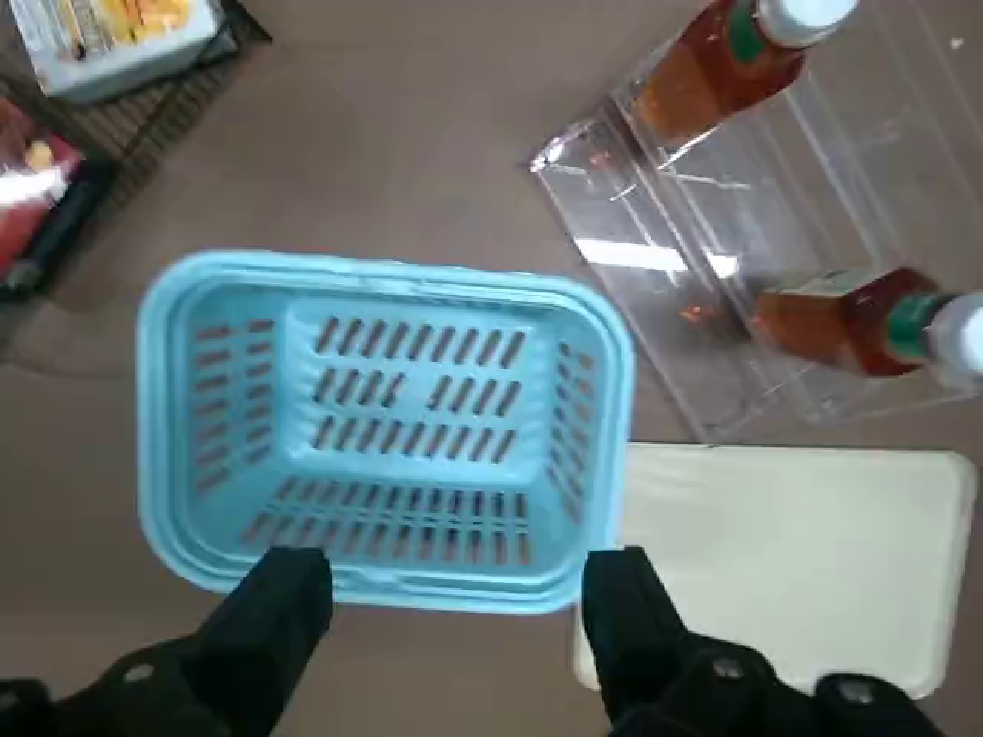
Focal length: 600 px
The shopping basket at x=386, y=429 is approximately 32.3 centimeters in width.
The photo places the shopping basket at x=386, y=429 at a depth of 57.5 centimeters.
